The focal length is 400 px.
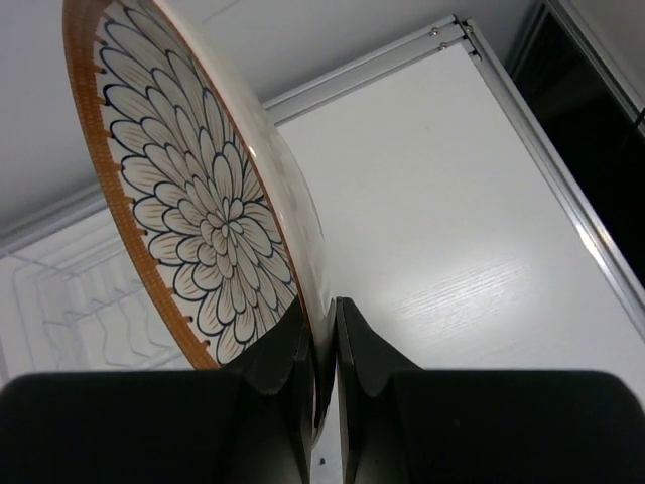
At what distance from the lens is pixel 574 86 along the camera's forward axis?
0.667 metres

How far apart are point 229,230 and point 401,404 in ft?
0.583

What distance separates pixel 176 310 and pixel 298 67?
1.517 ft

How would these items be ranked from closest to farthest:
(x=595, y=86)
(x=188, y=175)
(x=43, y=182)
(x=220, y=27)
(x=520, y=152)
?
(x=188, y=175) → (x=220, y=27) → (x=520, y=152) → (x=43, y=182) → (x=595, y=86)

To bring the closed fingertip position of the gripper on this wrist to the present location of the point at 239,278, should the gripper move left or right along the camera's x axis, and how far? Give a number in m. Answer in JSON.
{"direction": "left", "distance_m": 0.046}

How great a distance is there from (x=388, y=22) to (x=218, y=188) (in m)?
0.507

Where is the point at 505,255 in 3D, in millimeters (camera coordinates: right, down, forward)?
(219, 11, 494)

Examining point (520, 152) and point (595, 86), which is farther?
point (595, 86)

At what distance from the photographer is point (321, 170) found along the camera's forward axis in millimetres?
546

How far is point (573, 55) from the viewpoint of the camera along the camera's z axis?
0.644 meters

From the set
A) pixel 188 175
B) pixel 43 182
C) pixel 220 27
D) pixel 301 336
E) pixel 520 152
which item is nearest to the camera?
pixel 301 336

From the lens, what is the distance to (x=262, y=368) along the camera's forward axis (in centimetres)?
8.0

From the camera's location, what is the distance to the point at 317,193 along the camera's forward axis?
0.540 metres

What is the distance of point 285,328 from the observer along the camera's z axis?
4.18 inches

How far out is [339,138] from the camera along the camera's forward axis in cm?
55.3

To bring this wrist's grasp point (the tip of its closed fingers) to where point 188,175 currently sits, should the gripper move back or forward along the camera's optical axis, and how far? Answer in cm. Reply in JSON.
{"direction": "forward", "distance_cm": 5.4}

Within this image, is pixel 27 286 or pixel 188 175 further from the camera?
pixel 27 286

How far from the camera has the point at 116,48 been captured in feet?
0.563

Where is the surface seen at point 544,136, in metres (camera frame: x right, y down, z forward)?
(0.286, -0.147, 0.524)

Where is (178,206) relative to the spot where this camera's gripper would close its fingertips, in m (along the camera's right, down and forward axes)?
(-0.080, -0.044, 0.068)

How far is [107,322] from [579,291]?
0.611 m

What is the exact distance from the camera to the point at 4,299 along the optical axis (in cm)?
56.3

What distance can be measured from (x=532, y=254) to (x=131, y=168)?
18.02 inches

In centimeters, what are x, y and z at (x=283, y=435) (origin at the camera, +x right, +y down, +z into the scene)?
(-0.7, 3.0, 6.3)

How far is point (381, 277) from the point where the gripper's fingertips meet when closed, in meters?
0.364

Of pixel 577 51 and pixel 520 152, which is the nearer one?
pixel 520 152

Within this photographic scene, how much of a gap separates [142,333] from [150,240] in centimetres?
35.7
